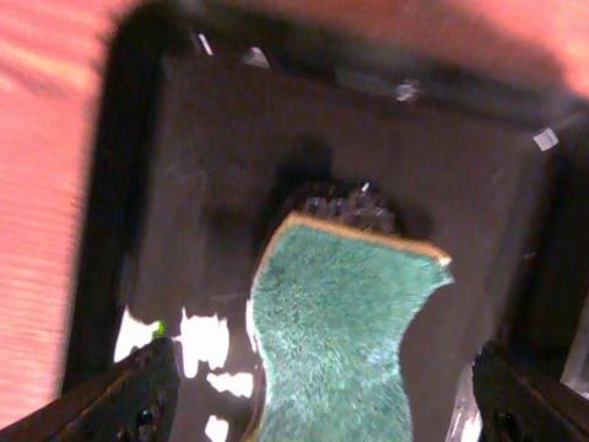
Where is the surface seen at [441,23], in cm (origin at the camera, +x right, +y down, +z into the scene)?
(6.3, -8.4, 16.5)

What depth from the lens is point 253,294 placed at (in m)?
0.155

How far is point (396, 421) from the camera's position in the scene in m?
0.162

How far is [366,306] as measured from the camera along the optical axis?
0.494ft

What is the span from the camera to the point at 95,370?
0.536 feet

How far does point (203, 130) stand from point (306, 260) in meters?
0.069

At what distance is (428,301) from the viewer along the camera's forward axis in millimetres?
181

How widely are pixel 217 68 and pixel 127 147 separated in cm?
4.8

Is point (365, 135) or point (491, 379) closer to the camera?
point (491, 379)

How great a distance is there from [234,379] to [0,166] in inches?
5.18

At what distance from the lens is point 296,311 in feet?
0.499

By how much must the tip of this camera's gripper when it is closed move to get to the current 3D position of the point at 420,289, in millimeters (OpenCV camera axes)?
(42, -8, 56)

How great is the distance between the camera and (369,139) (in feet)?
0.557

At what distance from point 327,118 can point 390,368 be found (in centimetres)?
10.7

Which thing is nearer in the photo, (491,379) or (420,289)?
(491,379)

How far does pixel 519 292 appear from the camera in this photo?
6.98 inches

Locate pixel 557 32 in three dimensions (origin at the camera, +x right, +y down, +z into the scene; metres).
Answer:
(0.117, -0.084, 0.167)

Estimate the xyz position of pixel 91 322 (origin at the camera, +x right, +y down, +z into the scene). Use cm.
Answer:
(-7.4, 3.7, 15.2)

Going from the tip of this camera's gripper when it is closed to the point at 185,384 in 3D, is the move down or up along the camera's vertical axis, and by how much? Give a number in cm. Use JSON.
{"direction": "down", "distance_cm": 3.9}

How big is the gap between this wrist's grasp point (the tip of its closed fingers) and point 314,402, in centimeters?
7.3

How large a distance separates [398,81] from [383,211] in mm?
55

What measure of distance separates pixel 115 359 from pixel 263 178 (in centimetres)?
10.2

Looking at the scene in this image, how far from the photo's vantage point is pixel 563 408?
60mm

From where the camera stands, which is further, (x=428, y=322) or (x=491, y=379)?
(x=428, y=322)

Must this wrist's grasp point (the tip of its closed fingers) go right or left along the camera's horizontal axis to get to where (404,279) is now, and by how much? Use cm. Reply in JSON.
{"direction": "right", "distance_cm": 3.5}
